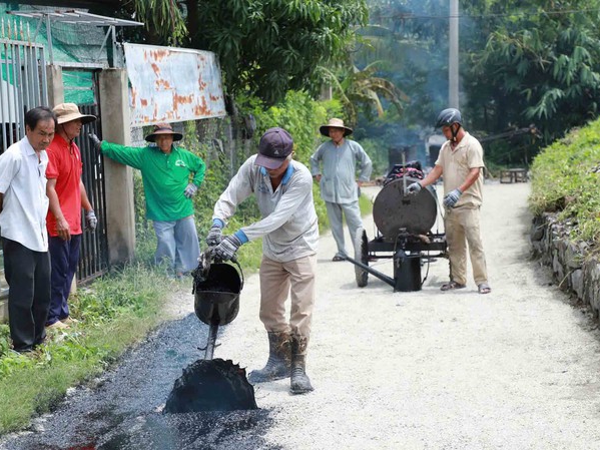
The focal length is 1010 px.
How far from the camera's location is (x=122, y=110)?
10966mm

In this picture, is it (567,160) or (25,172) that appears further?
(567,160)

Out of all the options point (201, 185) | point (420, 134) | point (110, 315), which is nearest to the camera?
point (110, 315)

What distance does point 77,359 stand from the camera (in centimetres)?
778

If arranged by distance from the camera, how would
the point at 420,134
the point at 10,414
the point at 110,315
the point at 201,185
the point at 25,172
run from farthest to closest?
the point at 420,134 → the point at 201,185 → the point at 110,315 → the point at 25,172 → the point at 10,414

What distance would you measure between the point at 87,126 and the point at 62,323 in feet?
8.65

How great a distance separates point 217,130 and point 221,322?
923 cm

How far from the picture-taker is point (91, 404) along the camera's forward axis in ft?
22.9

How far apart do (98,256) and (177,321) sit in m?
1.81

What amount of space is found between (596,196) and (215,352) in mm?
5225

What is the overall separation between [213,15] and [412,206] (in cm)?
554

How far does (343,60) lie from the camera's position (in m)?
22.5

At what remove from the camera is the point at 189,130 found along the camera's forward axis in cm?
1397

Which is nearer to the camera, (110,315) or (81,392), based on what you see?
(81,392)

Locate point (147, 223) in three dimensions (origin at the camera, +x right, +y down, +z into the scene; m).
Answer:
(-1.89, -0.01, 12.44)

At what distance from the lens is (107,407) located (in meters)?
6.92

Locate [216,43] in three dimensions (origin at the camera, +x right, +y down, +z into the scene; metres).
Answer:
(-1.26, -2.75, 15.26)

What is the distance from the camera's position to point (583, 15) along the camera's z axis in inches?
1302

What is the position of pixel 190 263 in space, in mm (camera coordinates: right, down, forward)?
(-1262, 440, 11610)

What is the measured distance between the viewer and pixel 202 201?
1453 cm

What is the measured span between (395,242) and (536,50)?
908 inches

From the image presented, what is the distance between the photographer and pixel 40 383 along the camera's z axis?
7014 mm

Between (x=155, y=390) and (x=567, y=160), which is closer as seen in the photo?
(x=155, y=390)
